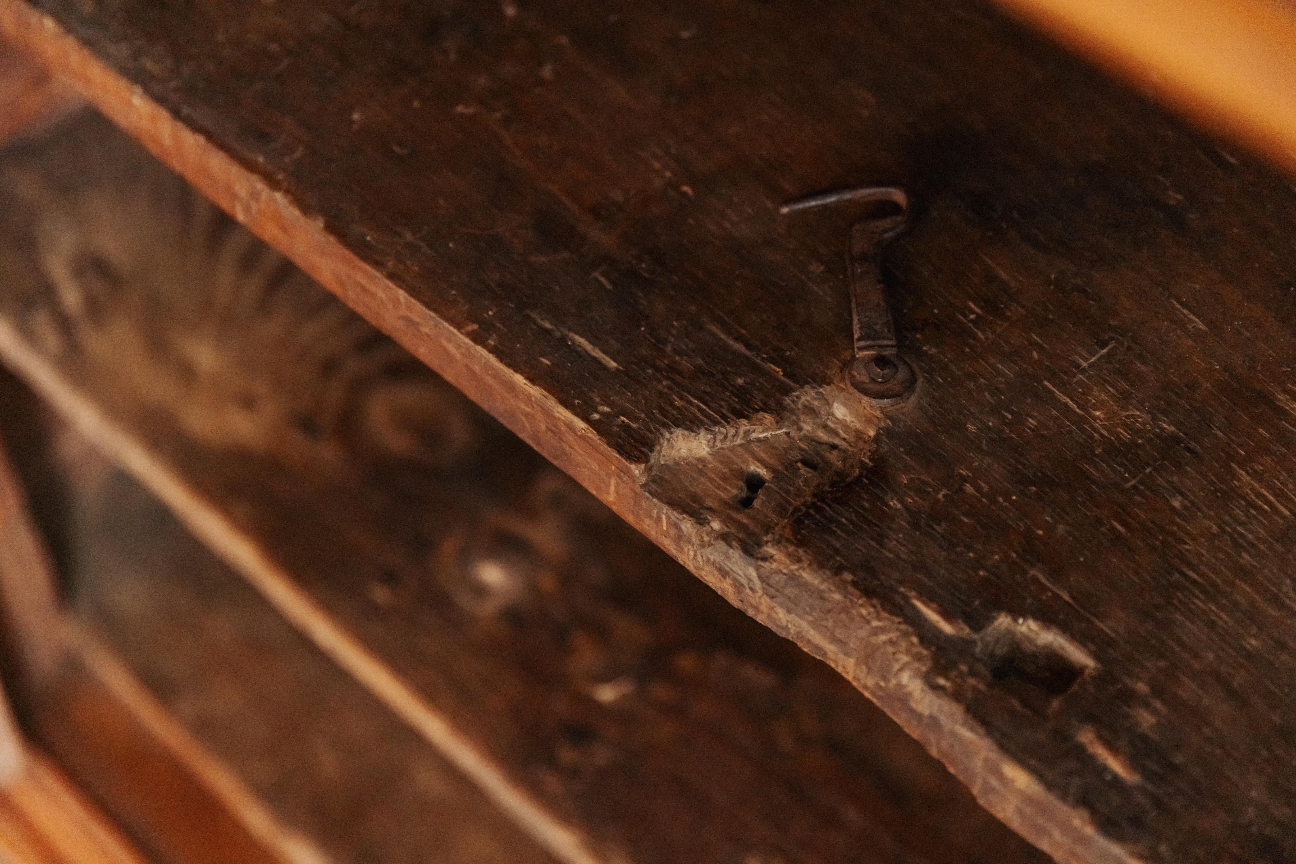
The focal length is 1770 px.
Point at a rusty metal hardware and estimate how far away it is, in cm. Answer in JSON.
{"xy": [870, 293], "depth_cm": 44.8}
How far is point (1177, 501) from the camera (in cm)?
42.7
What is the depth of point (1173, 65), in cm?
47.6
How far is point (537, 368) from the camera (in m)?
0.45
